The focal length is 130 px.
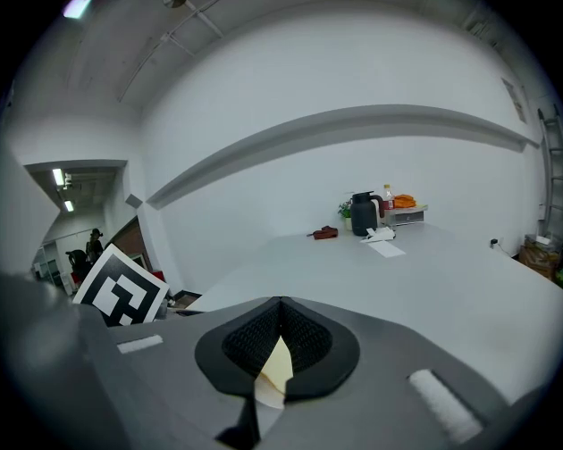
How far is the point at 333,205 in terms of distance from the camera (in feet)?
2.622

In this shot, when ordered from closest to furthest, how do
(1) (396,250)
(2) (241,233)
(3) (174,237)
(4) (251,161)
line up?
(1) (396,250) < (4) (251,161) < (2) (241,233) < (3) (174,237)

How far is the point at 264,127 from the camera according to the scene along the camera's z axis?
0.730 meters

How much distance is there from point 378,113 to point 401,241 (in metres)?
0.759

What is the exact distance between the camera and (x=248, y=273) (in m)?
0.481

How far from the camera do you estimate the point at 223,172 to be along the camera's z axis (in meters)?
0.982

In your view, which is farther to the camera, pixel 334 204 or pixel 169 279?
pixel 169 279

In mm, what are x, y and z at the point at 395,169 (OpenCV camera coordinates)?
(687, -337, 635)

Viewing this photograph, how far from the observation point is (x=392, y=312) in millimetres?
196

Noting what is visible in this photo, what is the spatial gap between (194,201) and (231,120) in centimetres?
79.3

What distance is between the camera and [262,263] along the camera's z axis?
54.3cm

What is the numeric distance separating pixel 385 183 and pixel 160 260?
8.184 feet

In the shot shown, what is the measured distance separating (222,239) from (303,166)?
877 millimetres

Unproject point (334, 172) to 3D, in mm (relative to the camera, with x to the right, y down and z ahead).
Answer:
(322, -317, 757)

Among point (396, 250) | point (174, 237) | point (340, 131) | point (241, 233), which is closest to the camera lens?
point (396, 250)

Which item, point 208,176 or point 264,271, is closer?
point 264,271

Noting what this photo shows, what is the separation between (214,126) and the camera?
826 millimetres

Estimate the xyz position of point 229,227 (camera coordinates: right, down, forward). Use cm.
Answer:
(-43.1, 1.9, 107.2)

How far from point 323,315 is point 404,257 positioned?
46.6 centimetres

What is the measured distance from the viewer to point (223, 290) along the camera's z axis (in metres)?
0.394

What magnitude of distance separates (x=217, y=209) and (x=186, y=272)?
41.54 inches

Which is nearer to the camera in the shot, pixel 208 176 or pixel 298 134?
pixel 298 134

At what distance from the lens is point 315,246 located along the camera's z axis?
60.8 cm
